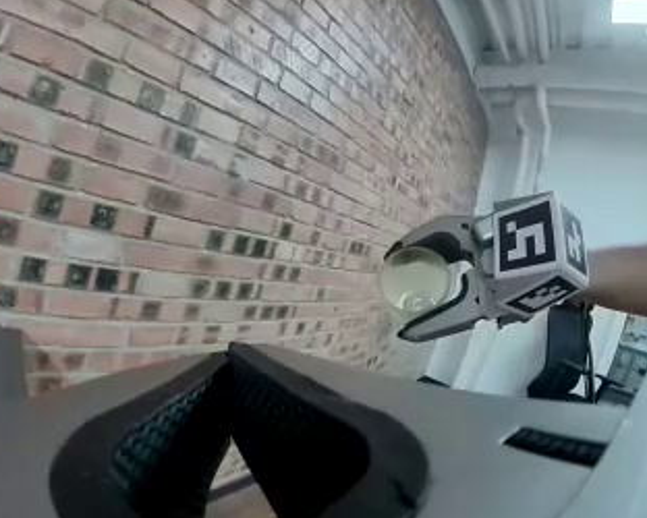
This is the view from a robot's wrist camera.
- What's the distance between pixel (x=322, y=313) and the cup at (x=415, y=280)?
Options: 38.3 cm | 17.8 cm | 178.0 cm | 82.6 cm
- 82.6 cm
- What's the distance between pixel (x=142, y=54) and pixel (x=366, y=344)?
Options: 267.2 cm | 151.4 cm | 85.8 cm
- 151.4 cm
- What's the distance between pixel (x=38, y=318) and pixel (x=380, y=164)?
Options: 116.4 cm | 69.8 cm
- 116.4 cm
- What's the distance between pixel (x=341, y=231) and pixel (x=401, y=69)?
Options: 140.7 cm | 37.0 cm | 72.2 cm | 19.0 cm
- 72.2 cm
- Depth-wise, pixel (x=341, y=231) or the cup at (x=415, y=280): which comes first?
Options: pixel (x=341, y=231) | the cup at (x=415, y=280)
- the cup at (x=415, y=280)
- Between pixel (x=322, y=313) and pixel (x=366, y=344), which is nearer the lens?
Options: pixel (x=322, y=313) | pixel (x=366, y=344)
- pixel (x=322, y=313)
